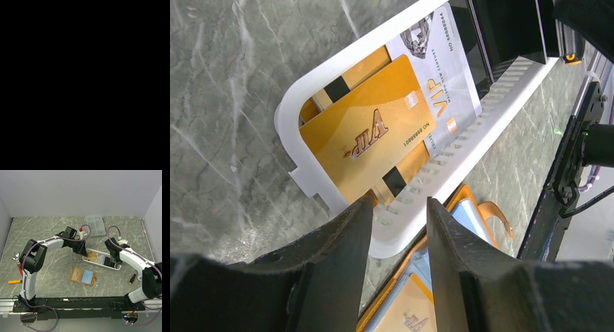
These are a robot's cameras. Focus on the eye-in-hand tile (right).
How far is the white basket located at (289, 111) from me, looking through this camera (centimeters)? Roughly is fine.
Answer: 13 cm
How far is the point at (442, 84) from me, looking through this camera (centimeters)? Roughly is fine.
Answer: 20 cm
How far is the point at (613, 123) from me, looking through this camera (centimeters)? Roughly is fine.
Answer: 56 cm
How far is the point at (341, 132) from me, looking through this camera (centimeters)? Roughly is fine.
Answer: 16 cm
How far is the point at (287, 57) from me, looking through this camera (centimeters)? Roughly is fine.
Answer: 16 cm
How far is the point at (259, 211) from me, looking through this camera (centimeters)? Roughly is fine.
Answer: 16 cm
